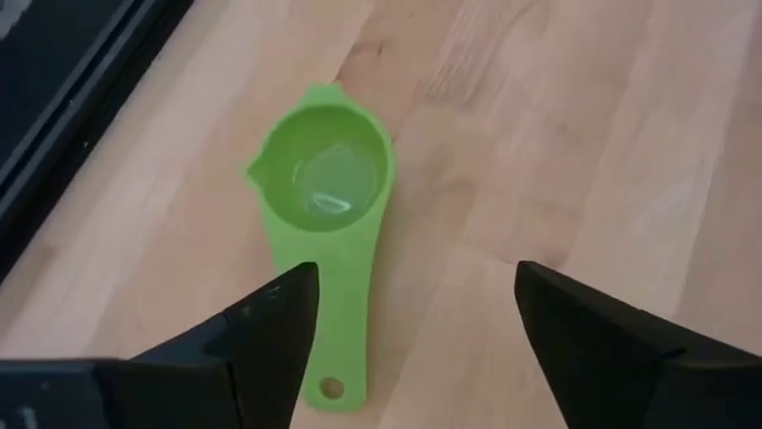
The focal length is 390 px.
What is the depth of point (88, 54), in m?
0.211
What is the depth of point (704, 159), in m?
0.171
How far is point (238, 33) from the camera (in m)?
0.227
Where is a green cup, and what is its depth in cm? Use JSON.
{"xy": [322, 171], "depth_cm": 17.5}
